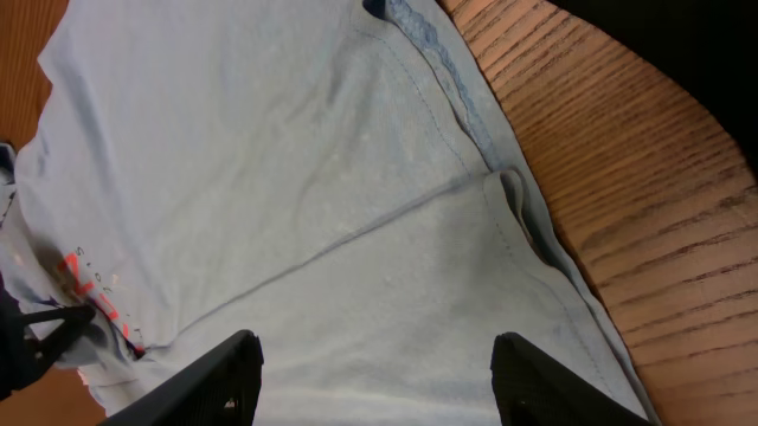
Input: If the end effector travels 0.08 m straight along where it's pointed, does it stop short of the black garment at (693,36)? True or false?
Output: false
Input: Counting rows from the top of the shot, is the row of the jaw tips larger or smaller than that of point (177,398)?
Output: smaller
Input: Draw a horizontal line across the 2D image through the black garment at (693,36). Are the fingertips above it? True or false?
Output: false
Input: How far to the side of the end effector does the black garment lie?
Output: right by 0.094 m
